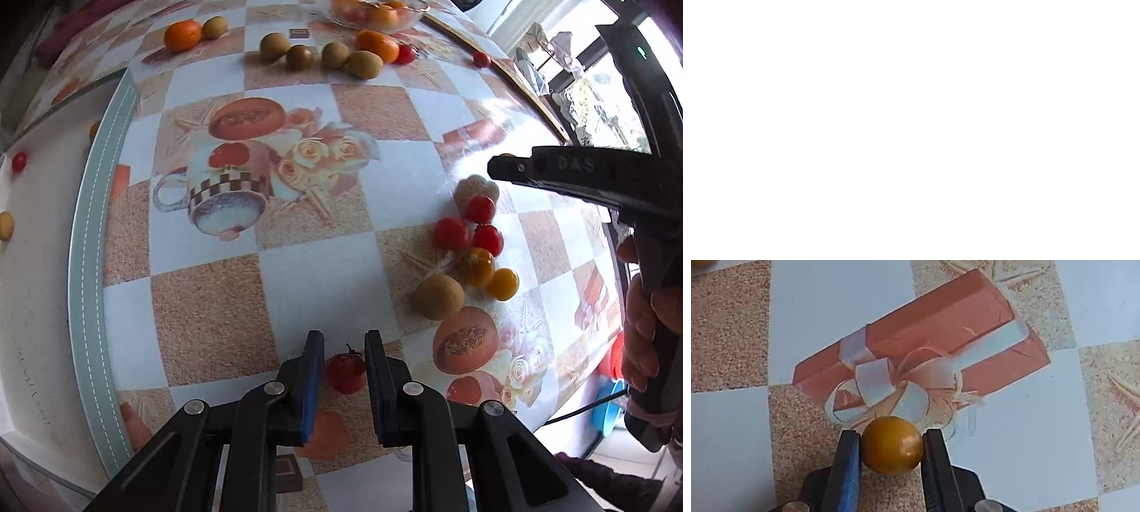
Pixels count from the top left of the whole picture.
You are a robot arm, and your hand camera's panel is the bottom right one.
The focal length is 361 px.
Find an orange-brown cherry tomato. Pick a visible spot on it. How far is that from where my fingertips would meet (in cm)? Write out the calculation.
Where the fingertips would meet: at (892, 451), depth ≈ 12.9 cm
Orange-brown cherry tomato: at (892, 445), depth ≈ 10.9 cm
Ahead = object depth − fingertip depth = 10.9 − 12.9 = -2.0 cm
Right of the fingertips ≈ 0.0 cm
Down from the fingertips ≈ -0.7 cm
Distance = √(ahead² + right² + down²) = √((-2.0)² + 0.0² + (-0.7)²) = 2.1 cm
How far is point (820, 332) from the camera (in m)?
0.150
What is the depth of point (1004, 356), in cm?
13.9
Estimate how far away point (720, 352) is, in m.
0.154
